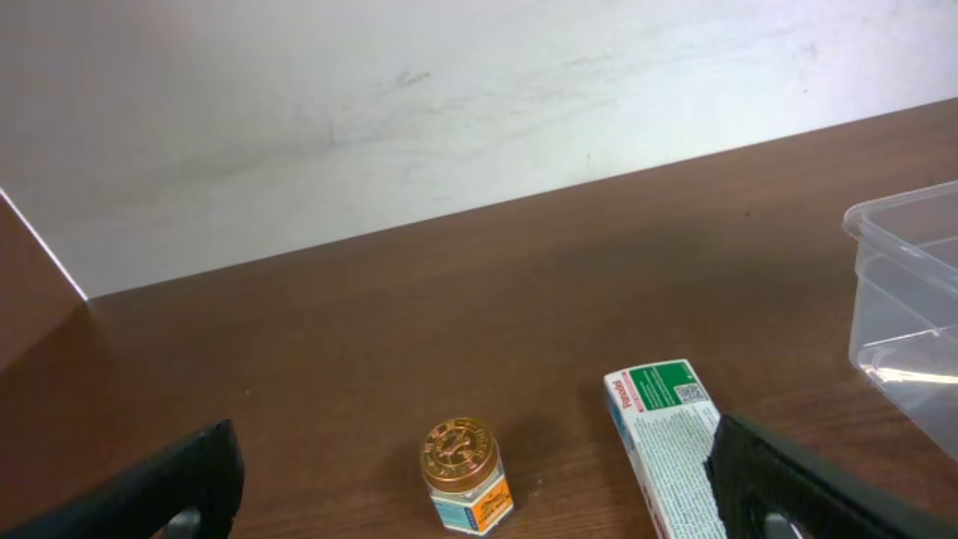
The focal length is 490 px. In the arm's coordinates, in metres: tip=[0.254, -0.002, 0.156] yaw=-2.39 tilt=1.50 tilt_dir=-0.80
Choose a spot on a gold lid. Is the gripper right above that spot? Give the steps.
Gold lid: at (460, 449)
Spot straight below the gripper: below the picture
Error right in the picture ≈ -0.036 m
Error up in the picture ≈ 0.098 m
Picture right, in the arm's axes = (cos(yaw), sin(yaw)) = (cos(-2.39), sin(-2.39)) = (-0.731, -0.683)
Picture up, in the arm's axes = (-sin(yaw), cos(yaw)) = (0.683, -0.731)
Move = error right × picture right + error up × picture up = -0.036 × (-0.731, -0.683) + 0.098 × (0.683, -0.731) = (0.093, -0.047) m
Target = tip + move = (0.254, -0.002) + (0.093, -0.047) = (0.347, -0.049) m
Distance to move = √(0.093² + (-0.047)²) = 0.104 m
Lined up (within 0.02 m)? 0.104 ≥ 0.02, so no
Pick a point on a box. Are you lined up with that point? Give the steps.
Box: at (663, 410)
Spot straight below the gripper: below the picture
Error right in the picture ≈ 0.071 m
Error up in the picture ≈ 0.125 m
Picture right, in the arm's axes = (cos(yaw), sin(yaw)) = (cos(-2.39), sin(-2.39)) = (-0.731, -0.683)
Picture up, in the arm's axes = (-sin(yaw), cos(yaw)) = (0.683, -0.731)
Move = error right × picture right + error up × picture up = 0.071 × (-0.731, -0.683) + 0.125 × (0.683, -0.731) = (0.033, -0.140) m
Target = tip + move = (0.254, -0.002) + (0.033, -0.140) = (0.287, -0.142) m
Distance to move = √(0.033² + (-0.140)²) = 0.144 m
Lined up (within 0.02 m)? 0.144 ≥ 0.02, so no
